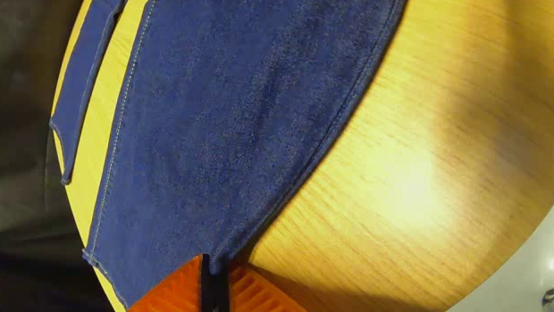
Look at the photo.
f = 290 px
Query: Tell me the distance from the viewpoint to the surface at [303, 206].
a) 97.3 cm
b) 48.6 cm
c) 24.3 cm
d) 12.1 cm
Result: d
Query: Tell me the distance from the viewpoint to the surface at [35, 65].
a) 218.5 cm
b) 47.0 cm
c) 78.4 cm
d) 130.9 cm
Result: b
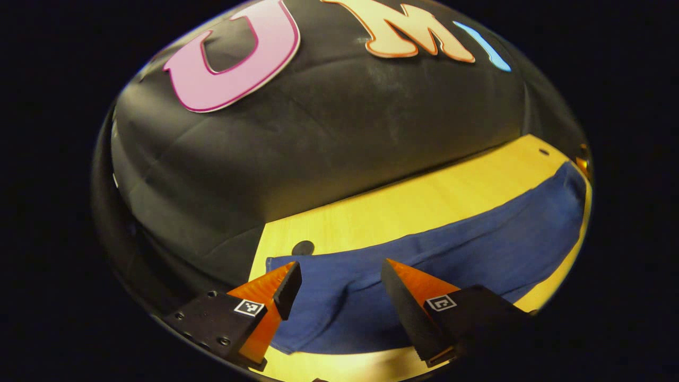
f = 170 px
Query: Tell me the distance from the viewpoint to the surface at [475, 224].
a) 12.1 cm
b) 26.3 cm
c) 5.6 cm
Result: b
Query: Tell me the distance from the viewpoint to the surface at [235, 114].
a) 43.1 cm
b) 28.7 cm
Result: b
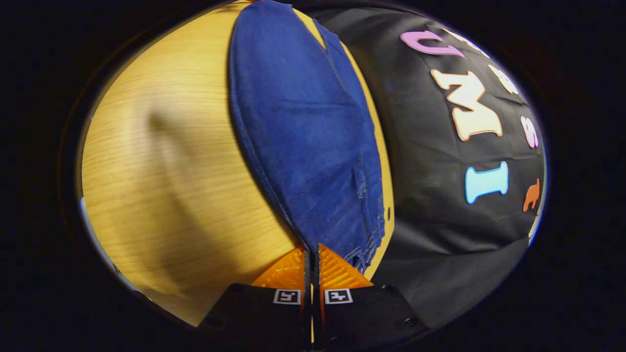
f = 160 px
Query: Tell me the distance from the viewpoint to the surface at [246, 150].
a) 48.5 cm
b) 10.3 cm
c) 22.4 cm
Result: b
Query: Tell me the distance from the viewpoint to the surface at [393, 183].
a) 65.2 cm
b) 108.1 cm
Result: a
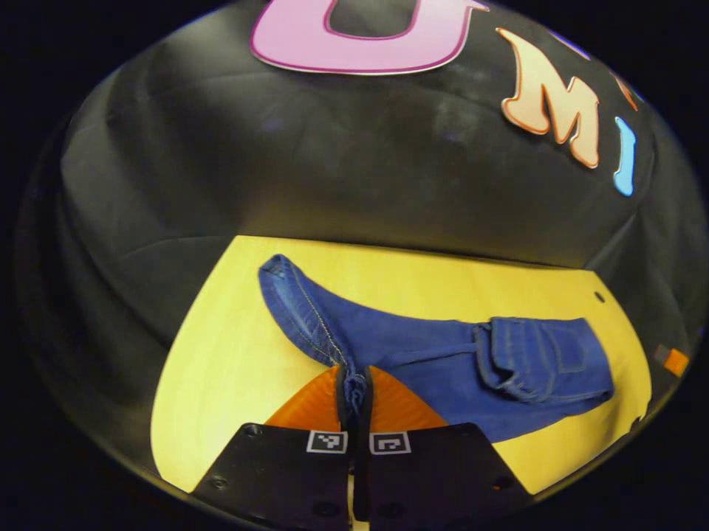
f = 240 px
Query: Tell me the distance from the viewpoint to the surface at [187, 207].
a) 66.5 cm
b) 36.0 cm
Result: b
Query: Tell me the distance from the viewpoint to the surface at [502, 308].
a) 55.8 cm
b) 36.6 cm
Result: b
